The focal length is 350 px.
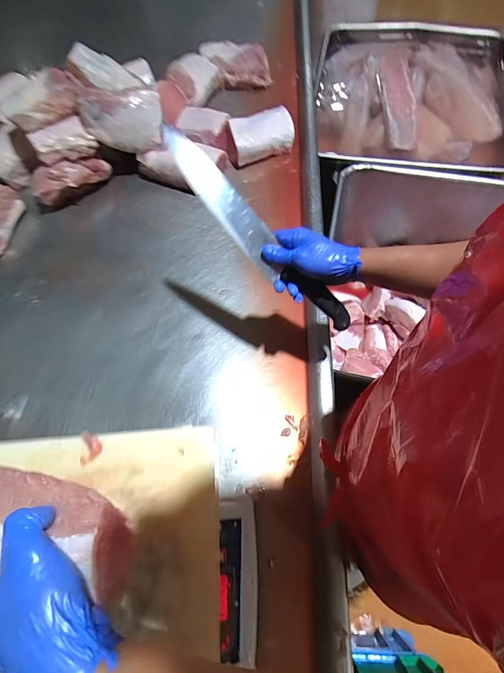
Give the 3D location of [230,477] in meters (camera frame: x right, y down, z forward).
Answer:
(-0.034, 0.240, 0.566)

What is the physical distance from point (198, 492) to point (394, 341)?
932mm

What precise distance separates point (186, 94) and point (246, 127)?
21.6 cm

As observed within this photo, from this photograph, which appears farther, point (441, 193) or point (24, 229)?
point (441, 193)

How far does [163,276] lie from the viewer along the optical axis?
78.0 cm

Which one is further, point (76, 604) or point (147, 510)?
point (147, 510)

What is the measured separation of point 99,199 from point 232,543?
852 millimetres

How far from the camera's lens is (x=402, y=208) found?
1068 mm

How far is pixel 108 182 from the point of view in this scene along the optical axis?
0.943 metres

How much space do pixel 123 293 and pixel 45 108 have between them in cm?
45.0

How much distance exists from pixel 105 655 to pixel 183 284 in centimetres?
62.8

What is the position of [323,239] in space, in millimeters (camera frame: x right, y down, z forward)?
(100, -129, 478)

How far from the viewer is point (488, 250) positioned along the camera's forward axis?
0.209m

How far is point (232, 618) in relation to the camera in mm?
414

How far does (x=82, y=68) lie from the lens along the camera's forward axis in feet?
2.867

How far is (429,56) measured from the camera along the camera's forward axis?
4.315 ft

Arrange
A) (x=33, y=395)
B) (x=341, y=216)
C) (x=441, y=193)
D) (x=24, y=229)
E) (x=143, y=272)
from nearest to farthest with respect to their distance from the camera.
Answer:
1. (x=33, y=395)
2. (x=143, y=272)
3. (x=24, y=229)
4. (x=441, y=193)
5. (x=341, y=216)

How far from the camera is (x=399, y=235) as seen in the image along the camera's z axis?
1.157 m

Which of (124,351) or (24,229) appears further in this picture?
(24,229)

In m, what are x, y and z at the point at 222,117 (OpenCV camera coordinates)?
(-0.067, -0.536, 0.914)

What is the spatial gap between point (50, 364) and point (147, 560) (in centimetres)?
46.0

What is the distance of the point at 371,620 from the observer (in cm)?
108.8

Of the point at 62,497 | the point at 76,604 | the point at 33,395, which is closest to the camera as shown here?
the point at 76,604
